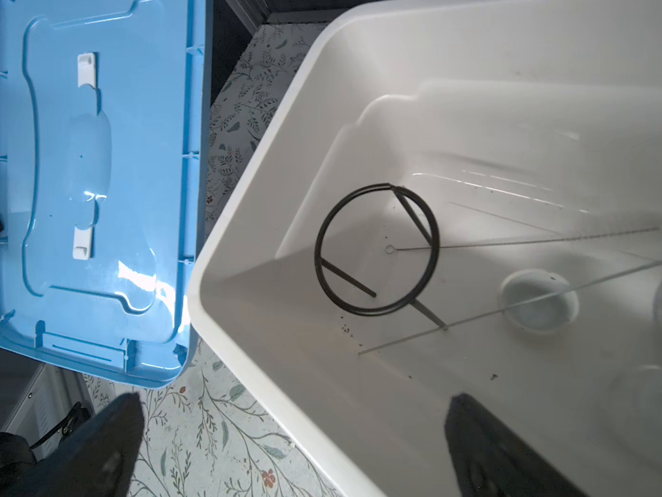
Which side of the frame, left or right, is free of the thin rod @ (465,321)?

Left.

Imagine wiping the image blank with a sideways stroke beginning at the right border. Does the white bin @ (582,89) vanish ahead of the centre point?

Yes.

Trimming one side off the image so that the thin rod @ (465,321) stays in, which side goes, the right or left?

Left.

